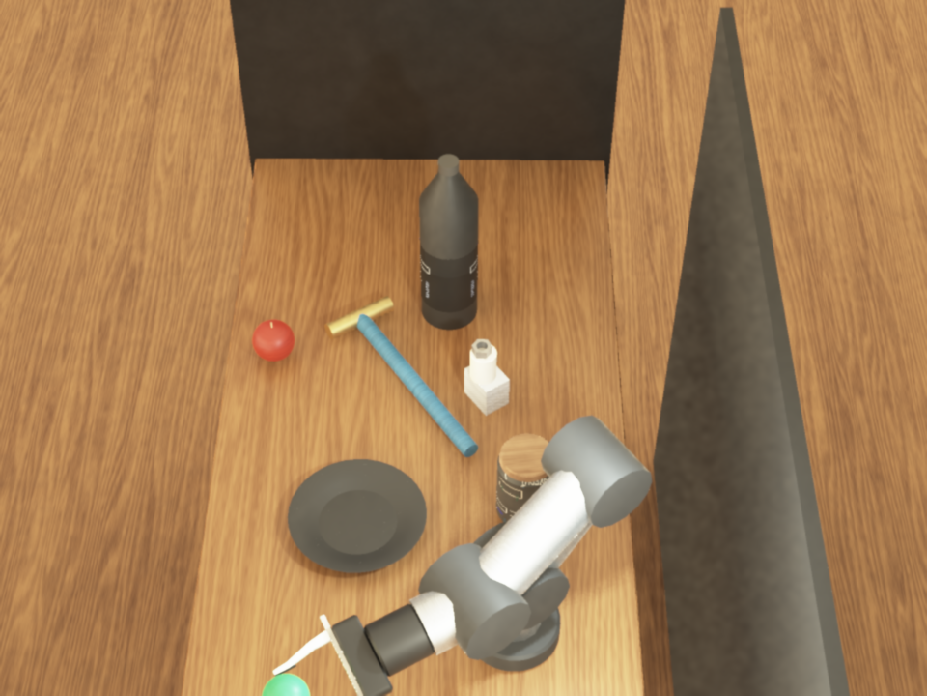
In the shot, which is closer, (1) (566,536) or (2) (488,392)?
(1) (566,536)

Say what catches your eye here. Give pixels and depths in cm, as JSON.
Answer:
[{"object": "cylinder", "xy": [483, 368], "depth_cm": 233.9}, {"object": "plate", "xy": [356, 515], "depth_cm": 227.3}]

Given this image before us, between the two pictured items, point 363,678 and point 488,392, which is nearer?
point 363,678

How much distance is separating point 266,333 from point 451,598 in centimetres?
67.0

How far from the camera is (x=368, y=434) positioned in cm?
237.5

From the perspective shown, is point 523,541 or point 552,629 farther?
point 552,629

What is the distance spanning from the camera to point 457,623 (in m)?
1.904

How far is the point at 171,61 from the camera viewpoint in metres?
4.333

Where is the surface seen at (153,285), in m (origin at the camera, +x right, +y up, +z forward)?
(-0.728, 0.146, 3.778)

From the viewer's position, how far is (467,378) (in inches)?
94.29

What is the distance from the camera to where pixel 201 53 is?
14.288ft

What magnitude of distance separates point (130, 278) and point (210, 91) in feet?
2.287

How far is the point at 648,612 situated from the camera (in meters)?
3.188

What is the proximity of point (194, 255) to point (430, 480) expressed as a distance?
168.8 cm

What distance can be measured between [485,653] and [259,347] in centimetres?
70.3

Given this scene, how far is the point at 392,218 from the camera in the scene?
8.790 feet

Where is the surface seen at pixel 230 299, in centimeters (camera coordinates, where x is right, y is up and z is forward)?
(-54.2, 11.3, 375.0)

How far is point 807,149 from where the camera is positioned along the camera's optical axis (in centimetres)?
410.3
